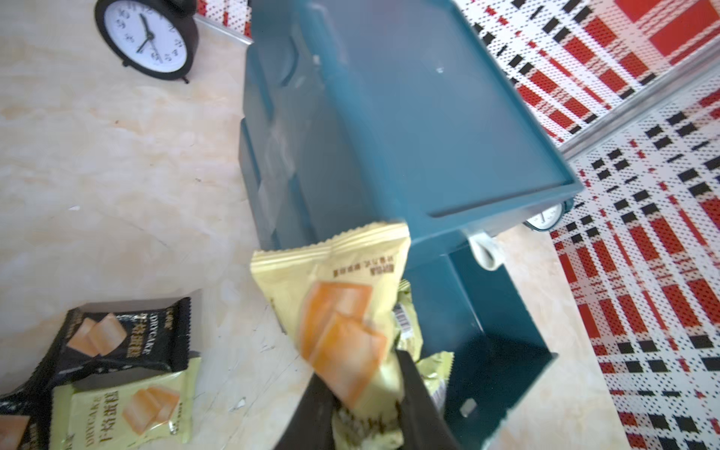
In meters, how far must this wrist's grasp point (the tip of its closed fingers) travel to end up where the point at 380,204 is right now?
0.057

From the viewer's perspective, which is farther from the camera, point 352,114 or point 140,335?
point 140,335

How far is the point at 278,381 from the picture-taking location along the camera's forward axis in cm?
24.1

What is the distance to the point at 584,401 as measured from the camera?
0.417 meters

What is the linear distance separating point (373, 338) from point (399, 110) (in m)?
0.103

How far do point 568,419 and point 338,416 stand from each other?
1.660 feet

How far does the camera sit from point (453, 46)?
0.658 ft

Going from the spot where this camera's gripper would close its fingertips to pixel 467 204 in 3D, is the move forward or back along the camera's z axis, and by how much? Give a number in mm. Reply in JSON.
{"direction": "forward", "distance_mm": 23}

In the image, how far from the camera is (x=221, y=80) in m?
0.363

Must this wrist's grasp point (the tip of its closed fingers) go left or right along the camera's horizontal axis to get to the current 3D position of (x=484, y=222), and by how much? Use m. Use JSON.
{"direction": "right", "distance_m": 0.060}

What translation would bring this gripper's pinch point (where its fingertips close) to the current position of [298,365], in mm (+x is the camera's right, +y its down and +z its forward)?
(-66, 85, 160)

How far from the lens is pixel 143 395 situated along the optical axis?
0.188 meters

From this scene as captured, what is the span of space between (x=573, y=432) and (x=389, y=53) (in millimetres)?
543

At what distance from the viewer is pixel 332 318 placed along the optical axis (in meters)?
0.065

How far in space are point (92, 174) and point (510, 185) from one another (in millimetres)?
363

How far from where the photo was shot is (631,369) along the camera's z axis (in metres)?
0.488

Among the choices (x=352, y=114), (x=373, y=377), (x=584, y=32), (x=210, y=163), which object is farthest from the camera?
(x=584, y=32)

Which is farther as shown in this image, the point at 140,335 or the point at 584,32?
the point at 584,32

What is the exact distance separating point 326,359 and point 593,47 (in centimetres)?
69.3

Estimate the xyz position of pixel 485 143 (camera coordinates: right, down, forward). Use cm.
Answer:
(7.5, -4.6, 15.5)

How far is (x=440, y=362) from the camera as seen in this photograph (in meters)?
0.199

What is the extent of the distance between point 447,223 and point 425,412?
6.2cm

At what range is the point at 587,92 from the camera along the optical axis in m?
0.549

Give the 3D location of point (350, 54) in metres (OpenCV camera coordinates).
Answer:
(-0.007, -0.077, 0.124)

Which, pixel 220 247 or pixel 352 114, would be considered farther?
pixel 220 247

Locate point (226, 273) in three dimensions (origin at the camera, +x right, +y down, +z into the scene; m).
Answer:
(-0.141, 0.049, 0.261)

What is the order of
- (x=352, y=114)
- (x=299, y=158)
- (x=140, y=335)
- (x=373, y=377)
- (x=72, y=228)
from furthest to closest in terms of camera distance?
(x=72, y=228) → (x=140, y=335) → (x=299, y=158) → (x=352, y=114) → (x=373, y=377)
